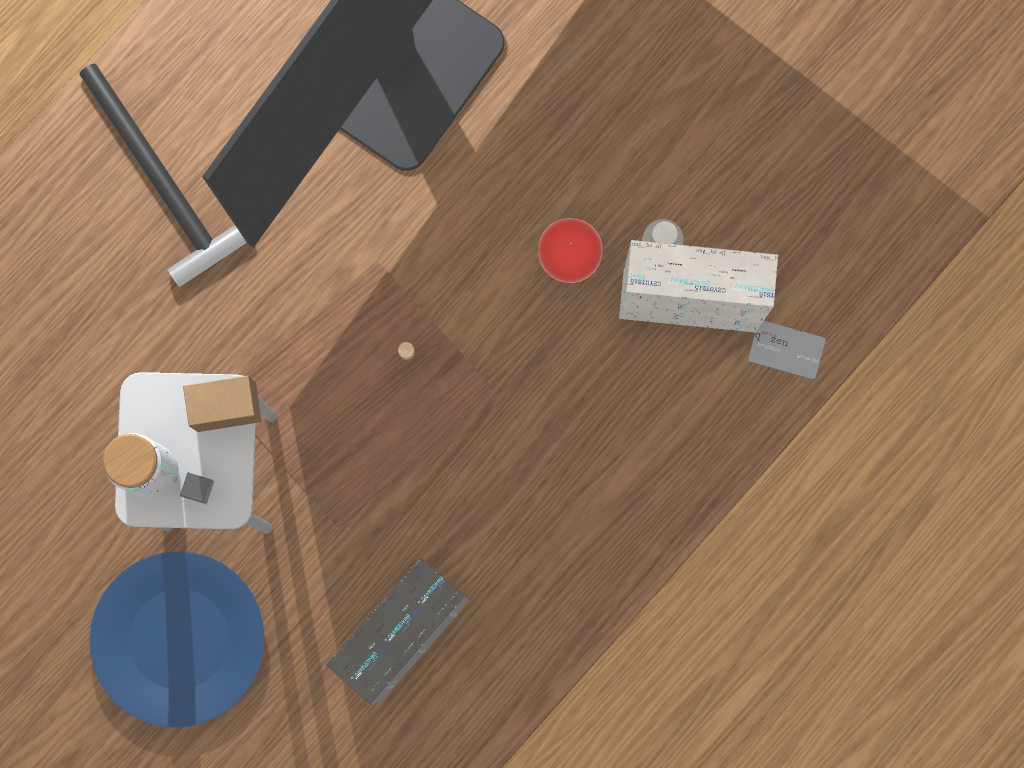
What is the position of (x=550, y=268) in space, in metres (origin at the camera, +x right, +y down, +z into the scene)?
(0.047, -0.141, 2.746)

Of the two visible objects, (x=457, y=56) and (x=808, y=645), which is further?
(x=808, y=645)

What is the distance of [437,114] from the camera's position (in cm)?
281.5

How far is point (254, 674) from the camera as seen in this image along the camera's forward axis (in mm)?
2722

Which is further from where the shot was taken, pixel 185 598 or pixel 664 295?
pixel 185 598

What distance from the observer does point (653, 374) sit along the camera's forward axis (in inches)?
109.61

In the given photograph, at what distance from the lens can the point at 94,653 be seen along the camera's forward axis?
8.948 ft

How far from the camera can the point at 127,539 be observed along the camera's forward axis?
276.4 cm

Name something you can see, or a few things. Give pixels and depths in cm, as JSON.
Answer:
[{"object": "hammer", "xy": [163, 185], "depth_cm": 279.1}, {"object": "block", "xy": [197, 488], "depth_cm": 246.2}]

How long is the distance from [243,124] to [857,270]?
877mm

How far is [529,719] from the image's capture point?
273.4 cm

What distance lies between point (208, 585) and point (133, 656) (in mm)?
125

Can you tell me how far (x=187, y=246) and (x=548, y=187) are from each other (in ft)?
1.498

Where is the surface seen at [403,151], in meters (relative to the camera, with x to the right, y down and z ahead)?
(-0.136, -0.290, 2.810)

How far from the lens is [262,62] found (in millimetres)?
2835

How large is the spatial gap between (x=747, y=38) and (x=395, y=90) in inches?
17.64

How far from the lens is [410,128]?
110.76 inches
